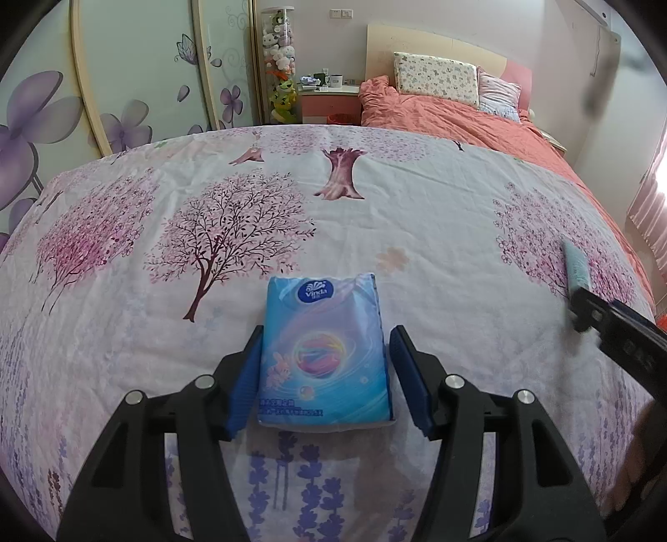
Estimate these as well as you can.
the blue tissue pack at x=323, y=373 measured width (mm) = 51
